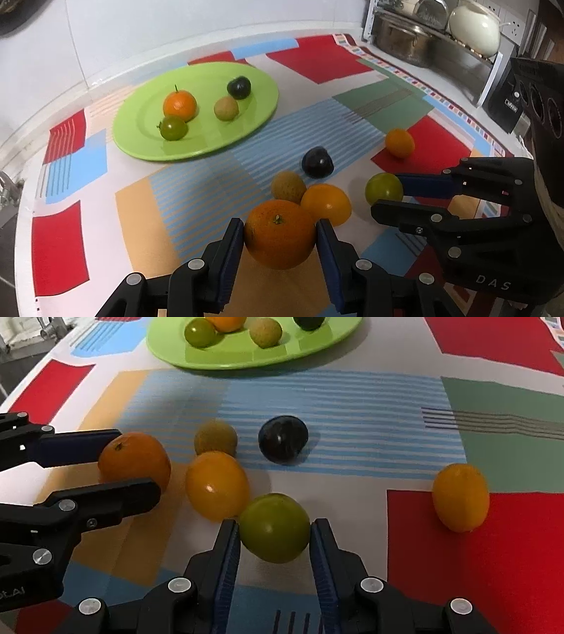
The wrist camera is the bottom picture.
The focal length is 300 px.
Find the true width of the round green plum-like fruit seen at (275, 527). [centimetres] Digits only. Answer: 2.8
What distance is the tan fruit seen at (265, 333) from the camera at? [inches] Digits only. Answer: 9.3
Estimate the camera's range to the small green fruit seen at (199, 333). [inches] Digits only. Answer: 9.9
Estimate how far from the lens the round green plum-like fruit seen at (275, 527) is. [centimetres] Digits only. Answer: 11.1
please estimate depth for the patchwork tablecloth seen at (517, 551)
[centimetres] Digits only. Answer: 11.9
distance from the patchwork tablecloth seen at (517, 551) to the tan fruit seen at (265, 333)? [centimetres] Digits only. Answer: 23.6
